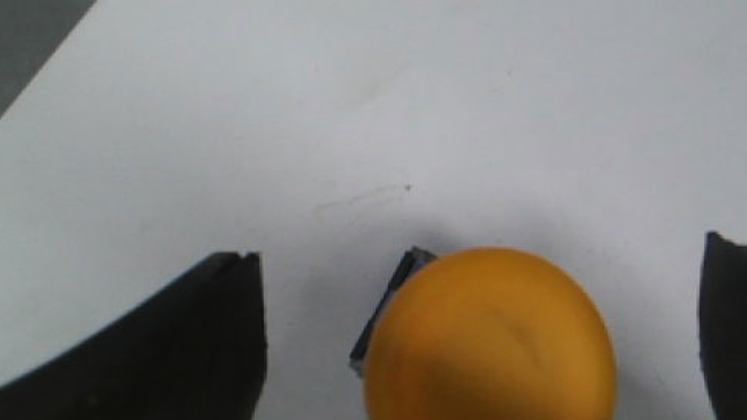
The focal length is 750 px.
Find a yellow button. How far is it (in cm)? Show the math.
Position in the image: (491, 365)
Edge pixels: (365, 382), (615, 382)
Size in the image = 615 - 365 = 250 px
Physical size ≈ 3.8 cm
Depth = focal length * physical size / size in the image = 750 * 3.8 / 250 = 11.4 cm
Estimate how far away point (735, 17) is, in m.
0.216
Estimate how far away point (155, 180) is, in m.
0.183
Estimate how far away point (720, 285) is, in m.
0.113
